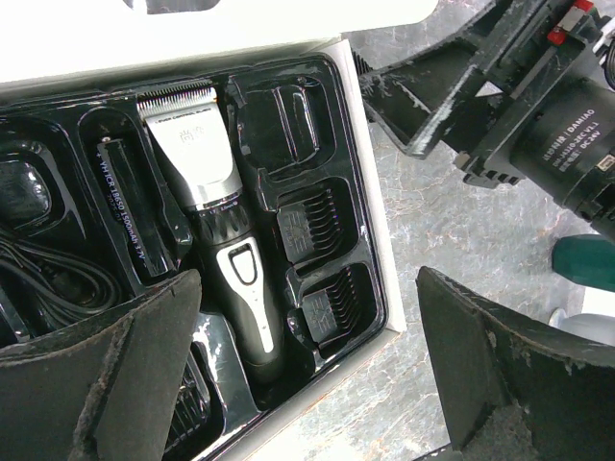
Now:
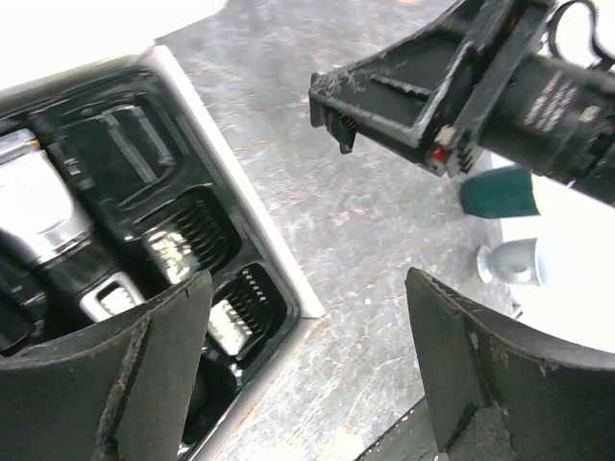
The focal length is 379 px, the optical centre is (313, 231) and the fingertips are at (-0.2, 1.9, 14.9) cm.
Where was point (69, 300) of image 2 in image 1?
[206, 249]
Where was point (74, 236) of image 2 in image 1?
[228, 194]
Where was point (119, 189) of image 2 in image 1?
[271, 162]
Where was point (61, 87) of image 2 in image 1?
[256, 59]
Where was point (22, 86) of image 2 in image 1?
[229, 52]
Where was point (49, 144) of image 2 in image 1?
[227, 105]
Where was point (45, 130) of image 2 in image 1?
[230, 93]
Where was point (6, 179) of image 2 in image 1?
[191, 127]
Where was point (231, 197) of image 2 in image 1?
[361, 195]
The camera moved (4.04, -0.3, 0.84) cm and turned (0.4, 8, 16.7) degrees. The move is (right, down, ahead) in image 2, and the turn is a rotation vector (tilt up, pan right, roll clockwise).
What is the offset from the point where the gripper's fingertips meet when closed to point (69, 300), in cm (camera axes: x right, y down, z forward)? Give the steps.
In image 1: (206, 249)
Lens distortion: small
Without the rotation = (206, 249) rotated by (-0.4, -8, -16.7) degrees = (158, 292)
Parallax in x = 158 - 69 = 89 px
Pixels from centre = 158 - 313 = -155 px
Depth = (focal length * move right - pixels from centre * move ahead) / parallax = (379 * 4.04 - (-155) * 0.84) / 89 = (1531.16 - (-130.2)) / 89 = 1661.36 / 89 = 18.7 cm
Right of the camera ≈ -12.2 cm
Down from the camera ≈ 3.4 cm
From the fingertips = (right, down, depth) - fingertips = (-12.2, 3.4, 18.7) - (-0.2, 1.9, 14.9) = (-12.0, 1.5, 3.8) cm
Between the fingers? no
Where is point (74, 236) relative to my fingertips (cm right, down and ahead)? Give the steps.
In image 1: (228, 194)
Lens distortion: small
Without the rotation = (228, 194) rotated by (-0.4, -8, -16.7) degrees = (164, 230)
Parallax in x = 164 - 74 = 90 px
Pixels from centre = 164 - 313 = -149 px
Depth = (focal length * move right - pixels from centre * move ahead) / parallax = (379 * 4.04 - (-149) * 0.84) / 90 = (1531.16 - (-125.16)) / 90 = 1656.32 / 90 = 18.4 cm
Right of the camera = (x - centre x) * depth / focal length = (74 - 313) * 18.4 / 379 = -11.6 cm
Down from the camera = (y - centre y) * depth / focal length = (236 - 231) * 18.4 / 379 = 0.2 cm
From the fingertips = (right, down, depth) - fingertips = (-11.6, 0.2, 18.4) - (-0.2, 1.9, 14.9) = (-11.4, -1.7, 3.5) cm
Between the fingers? no
